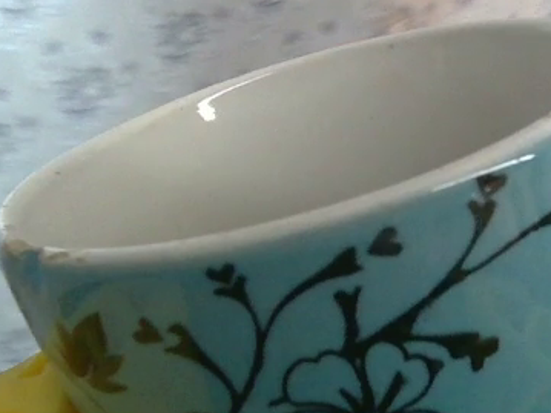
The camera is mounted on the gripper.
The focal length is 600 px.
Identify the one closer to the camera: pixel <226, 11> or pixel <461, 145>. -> pixel <461, 145>
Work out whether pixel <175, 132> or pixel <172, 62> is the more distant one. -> pixel <172, 62>
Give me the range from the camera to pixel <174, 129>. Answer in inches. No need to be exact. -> 5 inches
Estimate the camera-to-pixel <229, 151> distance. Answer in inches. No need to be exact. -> 5 inches
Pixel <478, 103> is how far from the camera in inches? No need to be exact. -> 4 inches
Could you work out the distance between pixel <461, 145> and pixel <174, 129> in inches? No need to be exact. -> 2 inches
